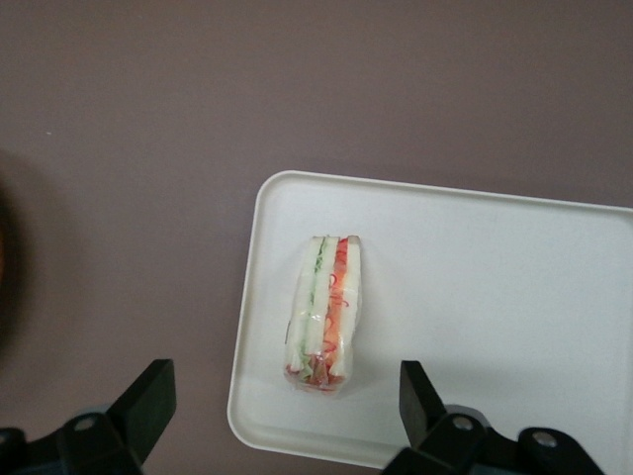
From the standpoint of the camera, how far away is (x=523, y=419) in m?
0.347

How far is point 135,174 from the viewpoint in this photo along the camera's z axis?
39.7 cm

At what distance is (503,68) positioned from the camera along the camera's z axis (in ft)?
1.232

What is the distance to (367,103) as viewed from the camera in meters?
0.384

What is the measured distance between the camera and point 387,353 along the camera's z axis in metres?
0.361

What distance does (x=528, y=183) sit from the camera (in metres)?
0.365

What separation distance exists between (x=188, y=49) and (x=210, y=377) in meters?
0.338

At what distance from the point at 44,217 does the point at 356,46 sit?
1.215 feet

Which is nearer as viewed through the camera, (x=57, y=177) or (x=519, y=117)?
(x=519, y=117)

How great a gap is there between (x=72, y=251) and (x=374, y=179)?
0.318 metres

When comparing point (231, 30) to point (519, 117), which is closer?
point (519, 117)

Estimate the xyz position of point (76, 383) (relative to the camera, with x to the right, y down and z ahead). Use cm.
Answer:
(-24.5, 14.2, 38.5)

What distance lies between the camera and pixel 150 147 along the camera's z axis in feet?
1.305

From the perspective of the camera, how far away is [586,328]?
1.146 feet

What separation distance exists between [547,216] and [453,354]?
6.20 inches

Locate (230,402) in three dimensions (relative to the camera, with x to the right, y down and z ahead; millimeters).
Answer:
(-83, 150, 360)

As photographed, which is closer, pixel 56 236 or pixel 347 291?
pixel 347 291

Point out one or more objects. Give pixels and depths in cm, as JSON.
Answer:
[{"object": "tray", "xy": [494, 297], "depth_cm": 35.7}, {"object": "sandwich", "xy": [324, 314], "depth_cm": 31.6}]
